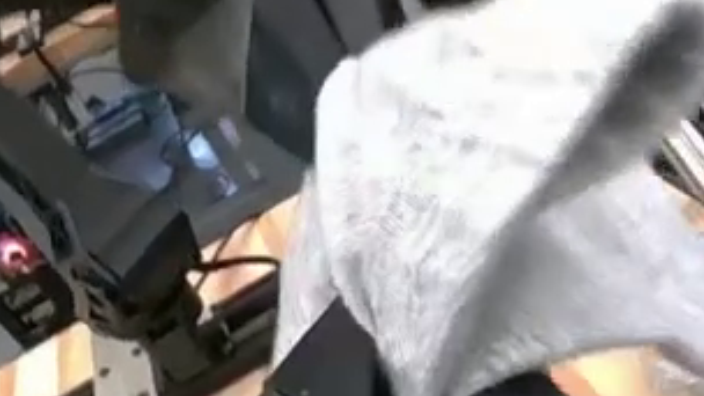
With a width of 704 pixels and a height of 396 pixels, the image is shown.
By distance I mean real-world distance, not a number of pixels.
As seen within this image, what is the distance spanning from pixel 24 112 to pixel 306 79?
0.395 meters

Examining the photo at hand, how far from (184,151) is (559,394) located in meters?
2.454

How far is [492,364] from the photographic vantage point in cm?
7.8

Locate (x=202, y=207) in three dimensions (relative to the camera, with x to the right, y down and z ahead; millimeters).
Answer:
(-434, 27, 2158)

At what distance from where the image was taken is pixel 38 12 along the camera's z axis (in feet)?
0.586

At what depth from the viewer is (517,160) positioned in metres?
0.086

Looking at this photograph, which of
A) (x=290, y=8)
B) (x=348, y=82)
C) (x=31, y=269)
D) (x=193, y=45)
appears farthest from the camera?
(x=31, y=269)

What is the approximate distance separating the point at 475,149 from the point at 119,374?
1.782 feet

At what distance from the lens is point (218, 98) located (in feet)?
0.541

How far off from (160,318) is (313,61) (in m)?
0.419

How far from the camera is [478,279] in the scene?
0.271 feet

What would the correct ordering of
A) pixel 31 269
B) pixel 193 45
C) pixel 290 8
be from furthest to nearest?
pixel 31 269 → pixel 193 45 → pixel 290 8

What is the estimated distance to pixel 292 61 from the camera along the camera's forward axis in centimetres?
14.1

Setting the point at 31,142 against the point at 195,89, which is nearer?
the point at 195,89

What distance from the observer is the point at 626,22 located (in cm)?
8.7

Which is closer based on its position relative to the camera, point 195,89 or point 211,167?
point 195,89

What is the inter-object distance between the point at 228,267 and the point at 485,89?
0.571 m

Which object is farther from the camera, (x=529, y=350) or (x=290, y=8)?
(x=290, y=8)

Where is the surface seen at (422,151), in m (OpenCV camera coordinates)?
(0.009, -0.006, 0.094)

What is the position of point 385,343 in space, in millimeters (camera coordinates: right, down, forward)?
(4, 16, 84)

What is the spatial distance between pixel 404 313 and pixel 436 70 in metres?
0.034

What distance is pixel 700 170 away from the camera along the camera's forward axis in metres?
0.501

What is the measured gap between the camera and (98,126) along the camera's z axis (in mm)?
2581
